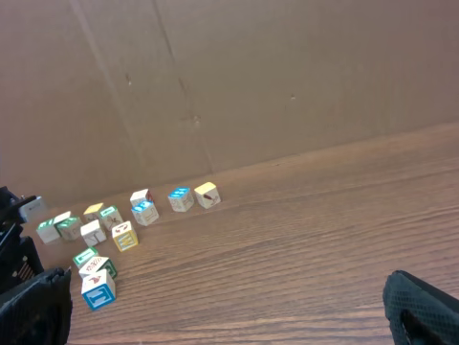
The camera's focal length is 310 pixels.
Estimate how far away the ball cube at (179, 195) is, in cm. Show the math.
Actual span ≈ 4.4 cm
Edge pixels: (176, 187), (186, 211)
Span in the image = sqrt((186 - 176)^2 + (211 - 187)^2) = 26 px
Distance = focal length * actual span / span in the image = 310 * 4.4 / 26 = 52.5 cm
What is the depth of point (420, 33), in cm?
50.8
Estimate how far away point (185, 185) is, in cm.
64.7
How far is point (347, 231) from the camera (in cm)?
37.8
